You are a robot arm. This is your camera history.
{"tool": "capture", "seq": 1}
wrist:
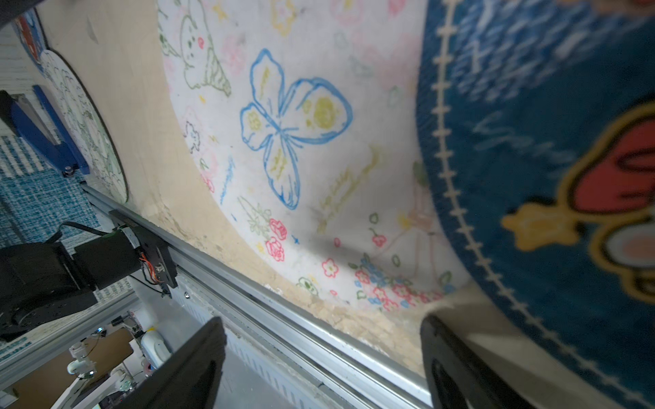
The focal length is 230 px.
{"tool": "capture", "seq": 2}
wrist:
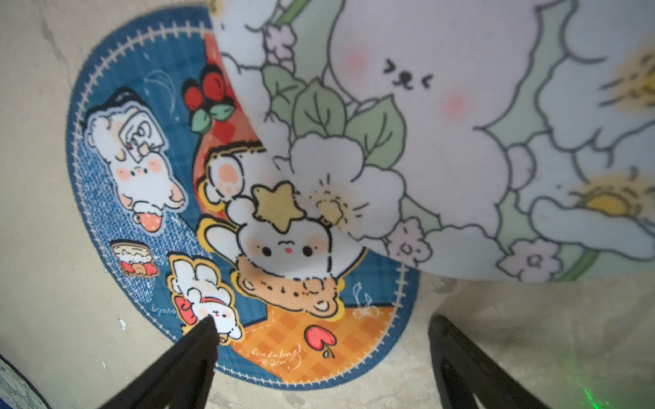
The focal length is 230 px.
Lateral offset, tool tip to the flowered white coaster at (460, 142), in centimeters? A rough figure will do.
That's 4 cm to the right.
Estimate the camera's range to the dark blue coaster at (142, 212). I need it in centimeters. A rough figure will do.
Maybe 12 cm.
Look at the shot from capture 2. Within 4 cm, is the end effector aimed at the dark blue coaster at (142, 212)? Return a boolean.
False
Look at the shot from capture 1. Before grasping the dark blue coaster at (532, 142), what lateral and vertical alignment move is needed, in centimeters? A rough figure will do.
5 cm to the right and 8 cm up, roughly.
